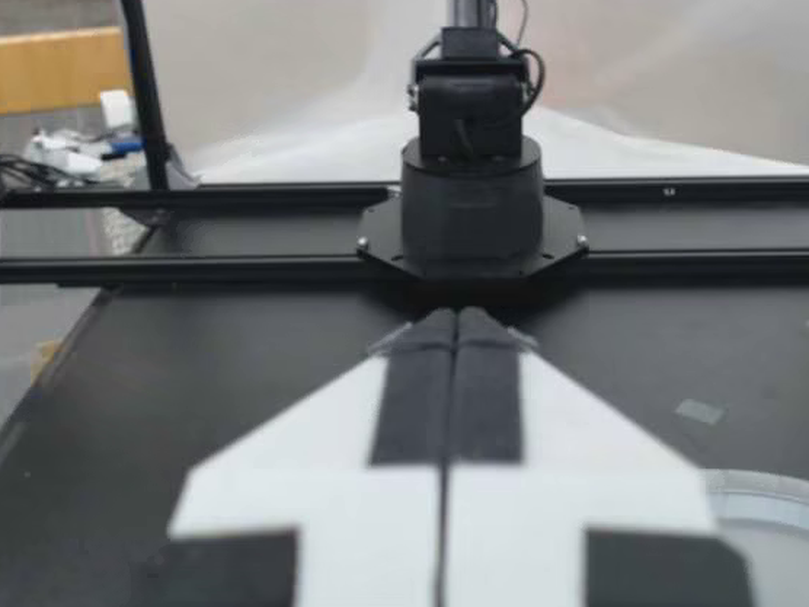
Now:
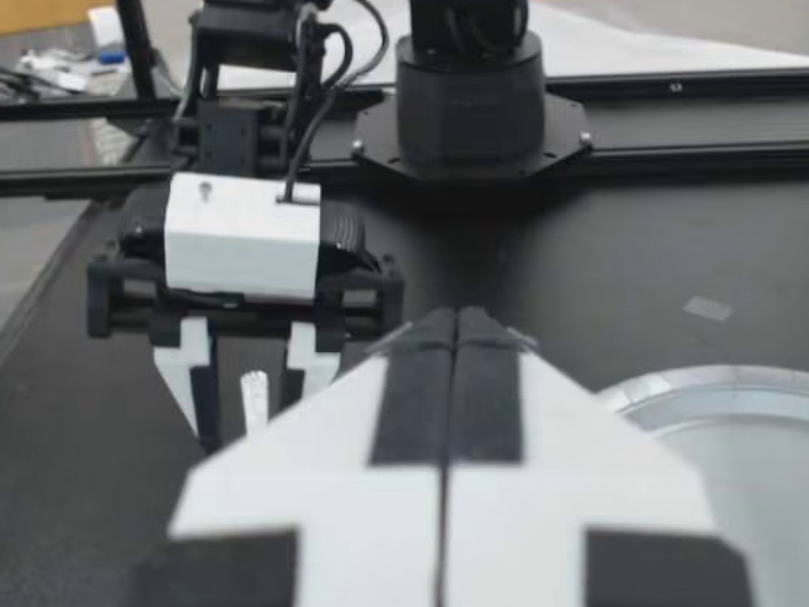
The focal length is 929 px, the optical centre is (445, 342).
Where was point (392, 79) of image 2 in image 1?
[397, 178]
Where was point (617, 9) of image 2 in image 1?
[614, 115]
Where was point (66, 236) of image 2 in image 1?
[75, 323]
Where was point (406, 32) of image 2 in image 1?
[414, 136]
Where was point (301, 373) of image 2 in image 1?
hidden
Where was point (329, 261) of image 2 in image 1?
moved
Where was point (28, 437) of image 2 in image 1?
[32, 525]
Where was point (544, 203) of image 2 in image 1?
[542, 302]
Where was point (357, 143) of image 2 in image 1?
[361, 240]
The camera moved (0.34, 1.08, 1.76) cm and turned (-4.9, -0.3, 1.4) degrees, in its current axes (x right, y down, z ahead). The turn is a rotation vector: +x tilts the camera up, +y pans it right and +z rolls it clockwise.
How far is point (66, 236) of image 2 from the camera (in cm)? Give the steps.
Match in image 1: (75, 323)
Lens distortion: small
With the camera's turn undone = (75, 323) rotated by (4.9, 0.3, -1.4) degrees = (77, 252)
Disparity in y = 252 - 236 = 16 px
Pixels from centre = 252 - 342 = -90 px
Depth = (focal length · move down - pixels from centre · move ahead) / disparity = (929 · 1.08 - (-90) · 1.76) / 16 = (1003.32 - (-158.4)) / 16 = 1161.72 / 16 = 72.6 cm
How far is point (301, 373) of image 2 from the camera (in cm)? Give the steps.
Match in image 1: hidden, so can't triangulate
Estimated depth ≈ 42.2 cm
